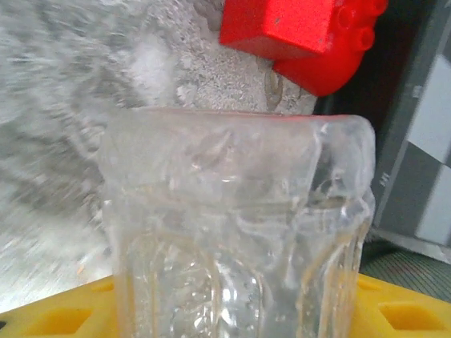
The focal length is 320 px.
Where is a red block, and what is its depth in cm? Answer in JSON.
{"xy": [275, 18], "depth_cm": 10.2}
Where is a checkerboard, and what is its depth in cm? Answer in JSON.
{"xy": [426, 187], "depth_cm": 15.5}
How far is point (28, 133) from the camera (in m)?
0.10
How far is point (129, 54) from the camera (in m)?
0.11
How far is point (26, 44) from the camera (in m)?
0.09
